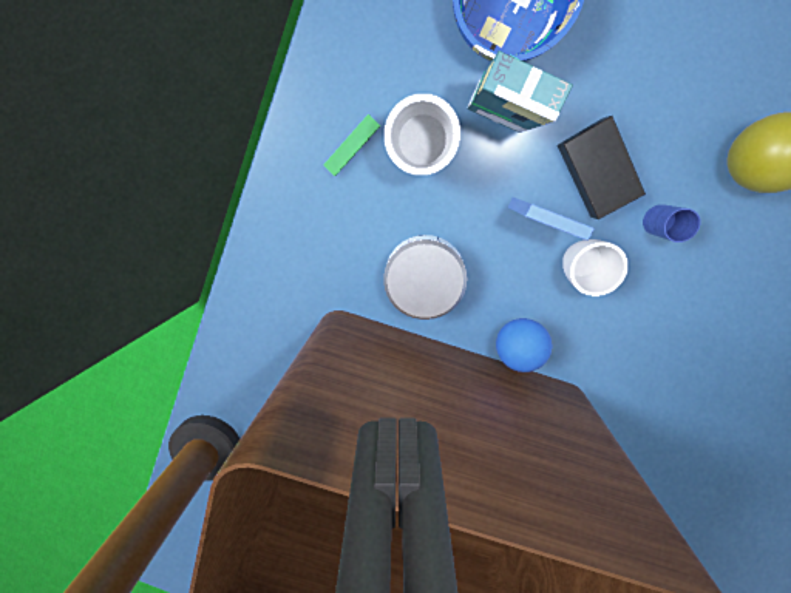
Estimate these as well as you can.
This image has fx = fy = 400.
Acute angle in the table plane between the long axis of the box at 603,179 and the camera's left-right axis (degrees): 59
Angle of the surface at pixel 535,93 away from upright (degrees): 90
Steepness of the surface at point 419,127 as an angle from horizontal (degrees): 0
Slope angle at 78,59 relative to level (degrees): 90
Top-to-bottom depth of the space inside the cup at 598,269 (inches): 1.6
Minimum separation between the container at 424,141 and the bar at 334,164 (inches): 0.6
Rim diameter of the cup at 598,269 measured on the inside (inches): 1.8
